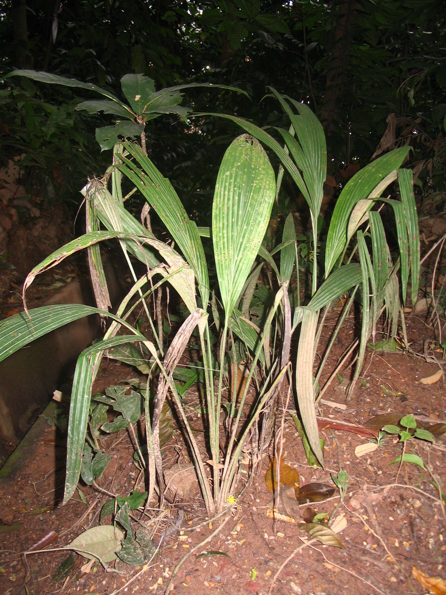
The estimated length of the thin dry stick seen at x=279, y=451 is 32.1 cm.
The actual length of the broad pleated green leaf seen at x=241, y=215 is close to 33.4 cm.
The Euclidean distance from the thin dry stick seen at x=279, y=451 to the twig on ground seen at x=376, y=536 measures 25.3 cm.
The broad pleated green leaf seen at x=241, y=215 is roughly 10.7 cm across.
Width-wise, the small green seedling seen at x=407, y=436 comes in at 12.8 cm.
